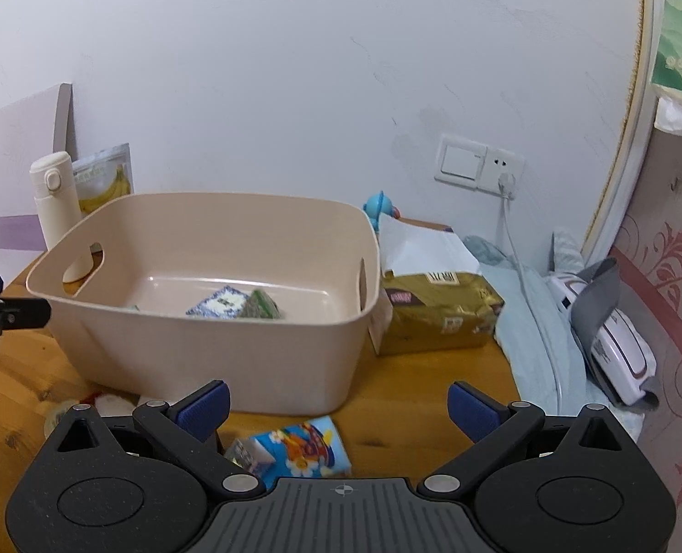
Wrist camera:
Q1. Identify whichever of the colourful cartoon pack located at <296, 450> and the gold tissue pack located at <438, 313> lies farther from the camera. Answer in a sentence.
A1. Of the colourful cartoon pack located at <296, 450> and the gold tissue pack located at <438, 313>, the one with the larger depth is the gold tissue pack.

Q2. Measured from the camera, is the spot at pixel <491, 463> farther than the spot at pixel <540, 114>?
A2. No.

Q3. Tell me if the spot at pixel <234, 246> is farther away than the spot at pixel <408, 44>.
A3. No.

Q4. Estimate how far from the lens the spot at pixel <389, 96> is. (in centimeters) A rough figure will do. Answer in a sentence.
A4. Seen from the camera, the spot at pixel <389, 96> lies at a depth of 53 centimeters.

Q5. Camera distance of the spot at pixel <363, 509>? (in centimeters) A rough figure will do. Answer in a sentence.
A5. The spot at pixel <363, 509> lies at roughly 5 centimeters from the camera.

